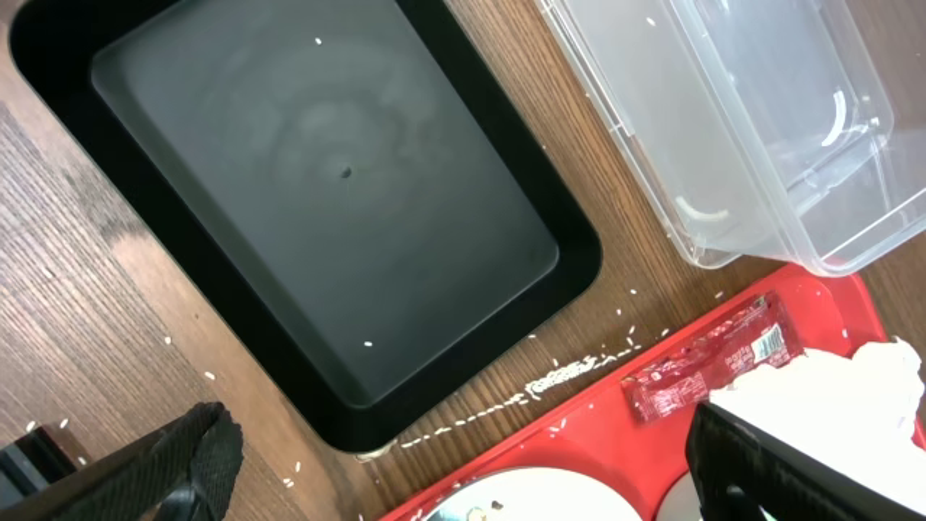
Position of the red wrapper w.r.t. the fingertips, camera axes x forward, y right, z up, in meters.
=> (0.223, 0.194, -0.019)
